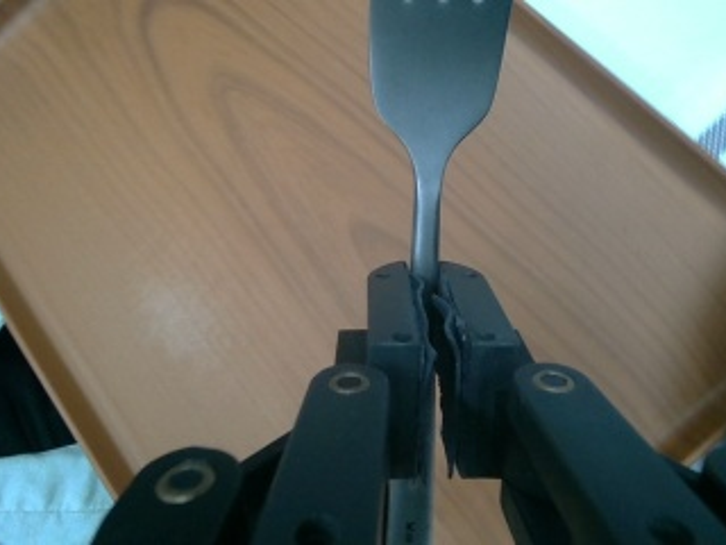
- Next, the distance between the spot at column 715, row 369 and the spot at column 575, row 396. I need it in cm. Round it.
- 15 cm.
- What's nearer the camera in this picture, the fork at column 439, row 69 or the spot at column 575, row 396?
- The spot at column 575, row 396.
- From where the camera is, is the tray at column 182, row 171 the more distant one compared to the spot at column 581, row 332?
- Yes.
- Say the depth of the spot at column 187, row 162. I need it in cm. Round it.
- 24 cm.
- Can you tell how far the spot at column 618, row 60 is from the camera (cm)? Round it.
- 21 cm.
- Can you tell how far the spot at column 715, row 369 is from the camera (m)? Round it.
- 0.18 m.
